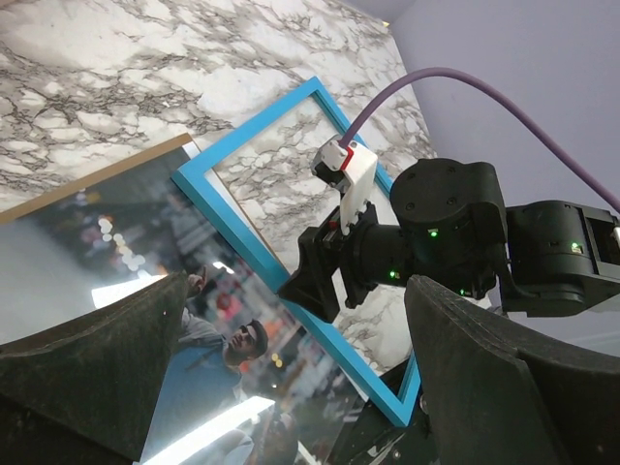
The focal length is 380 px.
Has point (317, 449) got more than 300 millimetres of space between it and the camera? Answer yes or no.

Yes

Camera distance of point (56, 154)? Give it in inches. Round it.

Point (56, 154) sits about 14 inches away.

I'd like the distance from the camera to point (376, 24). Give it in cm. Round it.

Roughly 89 centimetres.

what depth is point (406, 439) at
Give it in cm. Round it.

Approximately 53 centimetres.

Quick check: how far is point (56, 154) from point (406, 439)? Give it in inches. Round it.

It comes to 22 inches.

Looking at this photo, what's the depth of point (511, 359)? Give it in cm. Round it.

Approximately 7 centimetres.

